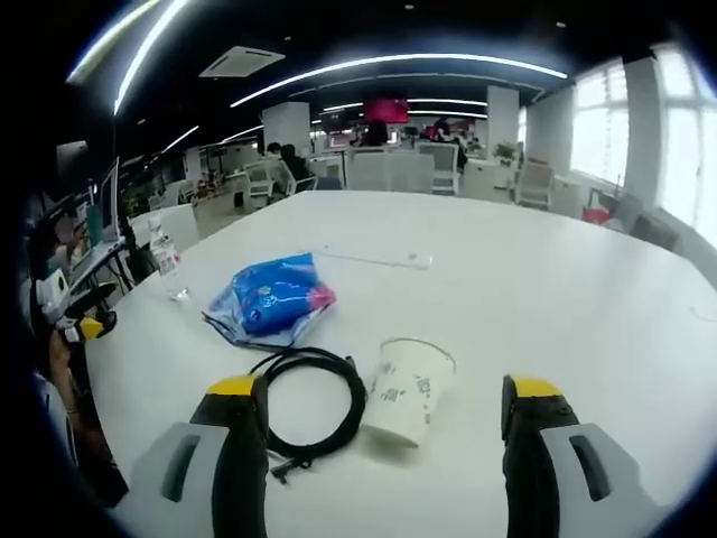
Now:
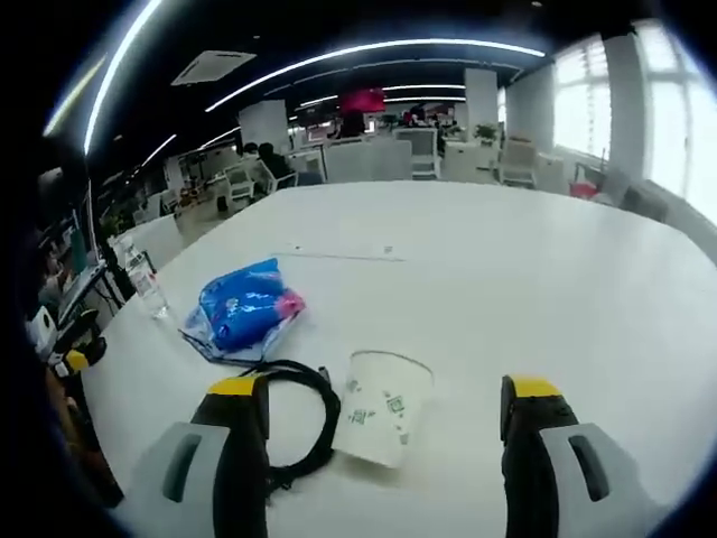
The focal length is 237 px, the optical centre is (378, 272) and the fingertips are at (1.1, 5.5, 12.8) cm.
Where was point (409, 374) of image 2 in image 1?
[436, 361]
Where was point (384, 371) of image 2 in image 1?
[416, 356]
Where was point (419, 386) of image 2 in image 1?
[443, 372]
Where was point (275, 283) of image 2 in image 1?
[309, 275]
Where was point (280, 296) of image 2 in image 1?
[313, 288]
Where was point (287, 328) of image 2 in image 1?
[317, 319]
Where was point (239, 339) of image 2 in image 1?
[270, 324]
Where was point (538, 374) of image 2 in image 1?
[539, 375]
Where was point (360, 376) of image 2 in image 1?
[394, 359]
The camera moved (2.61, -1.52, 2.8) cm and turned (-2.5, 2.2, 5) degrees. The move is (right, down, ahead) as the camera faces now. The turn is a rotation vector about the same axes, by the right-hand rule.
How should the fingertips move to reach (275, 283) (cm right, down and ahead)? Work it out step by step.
Same point in image 1: (309, 275)
Lens distortion: too large to triangulate
Depth by eye ≈ 27.2 cm
Right of the camera ≈ -12.7 cm
Down from the camera ≈ 1.3 cm
From the fingertips = (right, down, depth) - fingertips = (-12.7, 1.3, 27.2) - (1.1, 5.5, 12.8) = (-13.8, -4.2, 14.4) cm
Would closing now pinch that exact spot? no
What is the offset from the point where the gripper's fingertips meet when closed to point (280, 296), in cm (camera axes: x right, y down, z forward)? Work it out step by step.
Same point in image 1: (313, 288)
Lens distortion: too large to triangulate
Depth by eye ≈ 27.0 cm
Right of the camera ≈ -11.9 cm
Down from the camera ≈ 2.9 cm
From the fingertips = (right, down, depth) - fingertips = (-11.9, 2.9, 27.0) - (1.1, 5.5, 12.8) = (-13.0, -2.6, 14.2) cm
Would closing now pinch that exact spot? no
